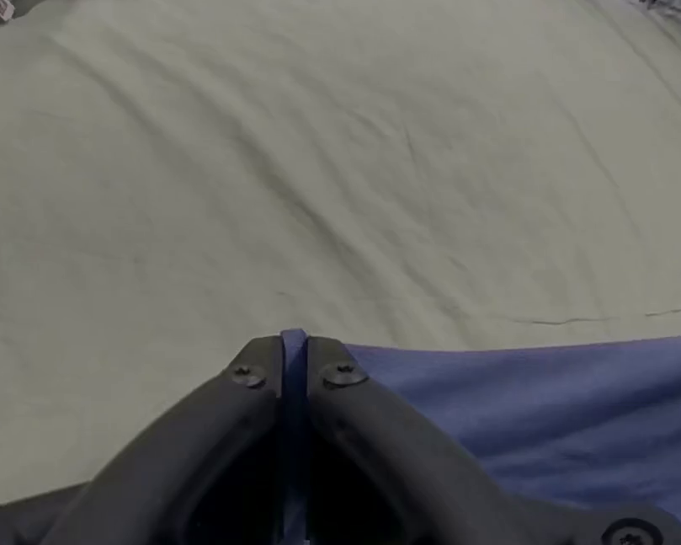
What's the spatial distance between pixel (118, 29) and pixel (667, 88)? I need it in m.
0.776 meters.
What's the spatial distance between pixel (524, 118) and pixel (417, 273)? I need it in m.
0.251 meters.
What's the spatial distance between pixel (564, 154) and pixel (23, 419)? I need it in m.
0.480 meters.
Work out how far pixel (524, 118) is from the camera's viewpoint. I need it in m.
0.456 meters.
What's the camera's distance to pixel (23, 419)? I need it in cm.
20.8 centimeters.
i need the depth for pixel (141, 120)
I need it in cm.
34.5 centimeters.
